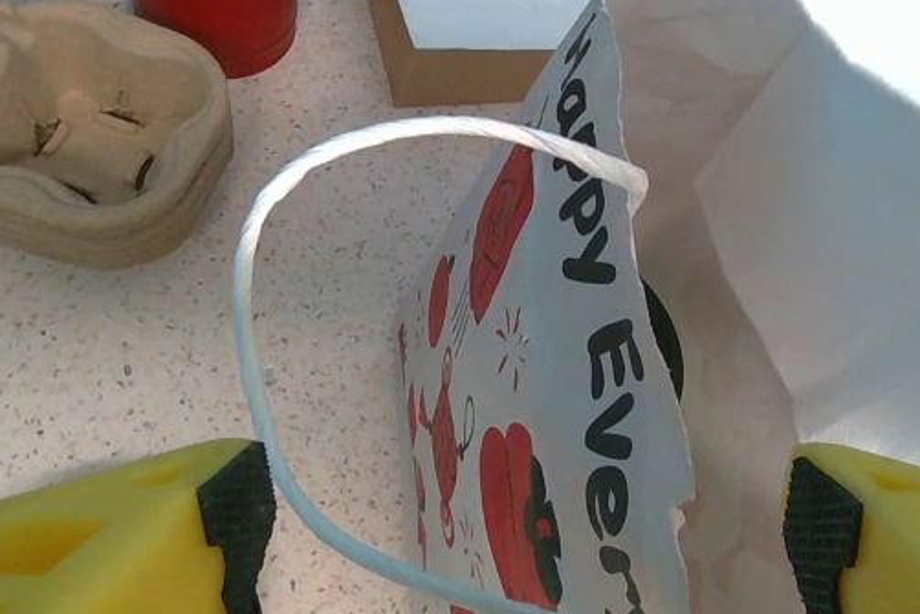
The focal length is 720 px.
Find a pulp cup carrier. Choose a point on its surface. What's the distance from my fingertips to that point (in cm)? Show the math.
Where the fingertips would meet: pixel (522, 479), depth ≈ 9.3 cm
Pulp cup carrier: pixel (76, 129), depth ≈ 33.3 cm
Ahead = object depth − fingertip depth = 33.3 − 9.3 = 24.0 cm
Right of the fingertips ≈ -20.7 cm
Down from the fingertips ≈ -7.6 cm
Total distance = √(ahead² + right² + down²) = √(24.0² + (-20.7)² + (-7.6)²) = 32.6 cm
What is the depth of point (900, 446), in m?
0.214
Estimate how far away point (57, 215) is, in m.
0.272
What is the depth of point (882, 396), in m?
0.223
